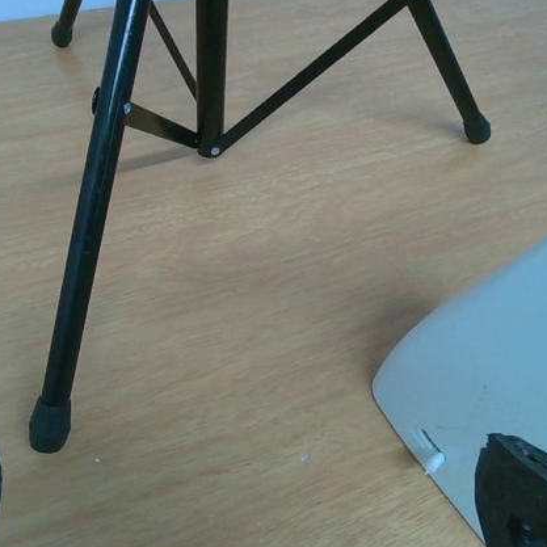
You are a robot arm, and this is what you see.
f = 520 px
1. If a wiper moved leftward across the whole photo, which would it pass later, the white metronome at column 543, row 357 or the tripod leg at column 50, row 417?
the tripod leg
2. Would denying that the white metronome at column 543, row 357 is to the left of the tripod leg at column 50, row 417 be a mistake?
no
